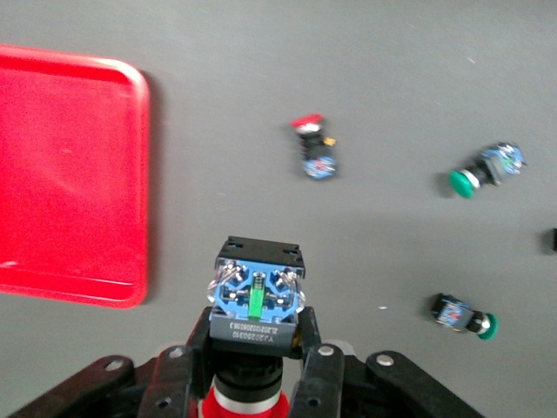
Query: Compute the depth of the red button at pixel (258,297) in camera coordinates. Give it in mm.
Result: 131
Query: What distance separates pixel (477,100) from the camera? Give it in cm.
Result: 40.4
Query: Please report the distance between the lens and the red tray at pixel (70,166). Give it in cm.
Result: 45.4
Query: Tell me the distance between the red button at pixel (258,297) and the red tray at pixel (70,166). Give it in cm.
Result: 43.6
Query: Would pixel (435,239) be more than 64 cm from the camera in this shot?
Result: No
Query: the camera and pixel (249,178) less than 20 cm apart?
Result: No
